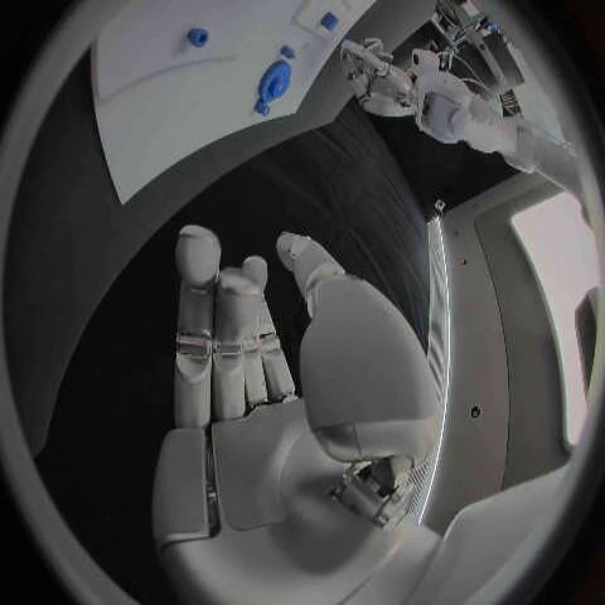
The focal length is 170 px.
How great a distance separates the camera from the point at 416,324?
1278 mm

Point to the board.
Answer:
(165, 90)

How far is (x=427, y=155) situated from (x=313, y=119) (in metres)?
2.786

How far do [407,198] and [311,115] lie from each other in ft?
7.397

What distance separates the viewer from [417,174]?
211.6 centimetres

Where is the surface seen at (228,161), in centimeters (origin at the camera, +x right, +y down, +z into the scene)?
(-13.7, -22.4, 27.9)

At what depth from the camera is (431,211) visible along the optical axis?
91.21 inches

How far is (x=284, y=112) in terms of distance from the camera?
280 mm

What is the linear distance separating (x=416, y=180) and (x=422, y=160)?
31.2 cm

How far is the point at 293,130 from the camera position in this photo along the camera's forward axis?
39.8cm

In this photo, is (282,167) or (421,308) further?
(421,308)

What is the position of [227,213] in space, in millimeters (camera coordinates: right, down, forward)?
(-258, -261, 563)

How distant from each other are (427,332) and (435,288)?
0.518 m

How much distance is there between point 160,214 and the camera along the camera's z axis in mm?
206

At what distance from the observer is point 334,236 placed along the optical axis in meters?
0.867

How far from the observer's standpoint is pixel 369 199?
1199 mm

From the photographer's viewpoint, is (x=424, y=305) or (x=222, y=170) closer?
(x=222, y=170)

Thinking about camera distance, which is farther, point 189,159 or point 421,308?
point 421,308
